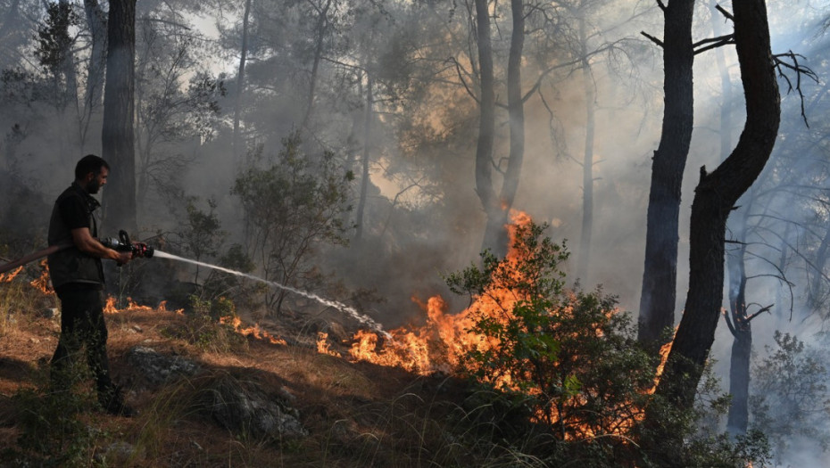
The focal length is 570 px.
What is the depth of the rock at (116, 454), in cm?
343.2
